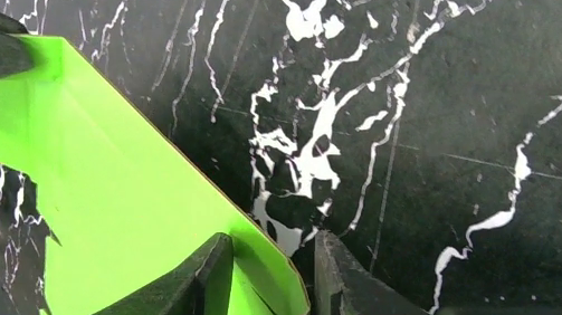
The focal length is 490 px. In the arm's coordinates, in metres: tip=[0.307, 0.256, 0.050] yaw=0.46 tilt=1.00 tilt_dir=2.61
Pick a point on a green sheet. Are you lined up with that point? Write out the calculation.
Green sheet: at (76, 113)
Spot straight below the gripper: (270, 242)
Offset right in the picture: about -0.101 m
Offset up in the picture: about 0.042 m
Picture right, in the arm's axes = (cos(yaw), sin(yaw)) = (cos(0.46), sin(0.46)) = (0.896, 0.444)
Picture up, in the arm's axes = (-sin(yaw), cos(yaw)) = (-0.444, 0.896)
Move = offset right * picture right + offset up * picture up = -0.101 * (0.896, 0.444) + 0.042 * (-0.444, 0.896) = (-0.109, -0.007) m
New position = tip + move = (0.307, 0.256) + (-0.109, -0.007) = (0.198, 0.249) m
Distance to move = sqrt((-0.109)^2 + (-0.007)^2) = 0.109 m
Lined up (within 0.02 m)? 0.109 >= 0.02, so no
